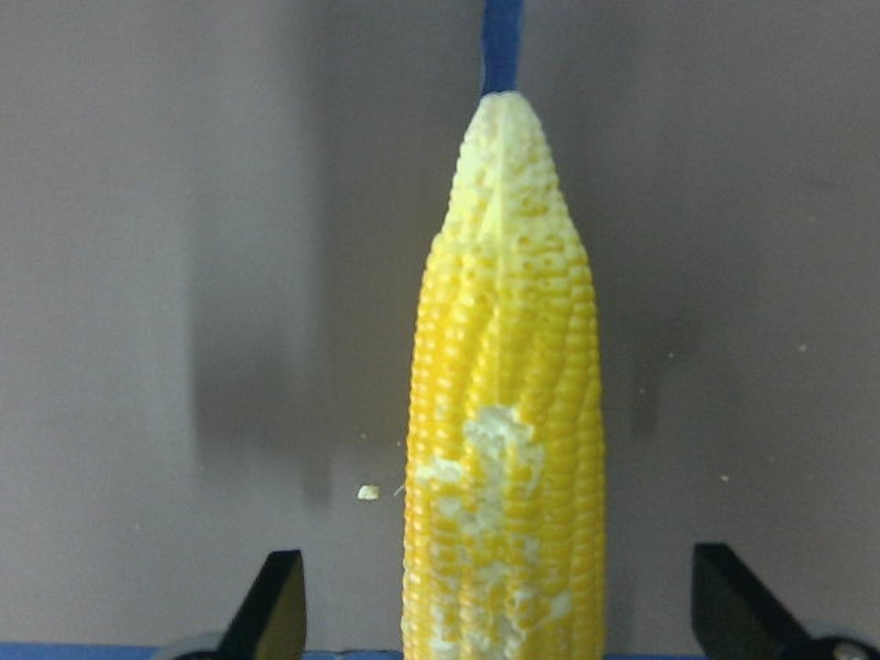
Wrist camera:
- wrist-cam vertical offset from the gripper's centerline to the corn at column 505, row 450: 1.3 inches up
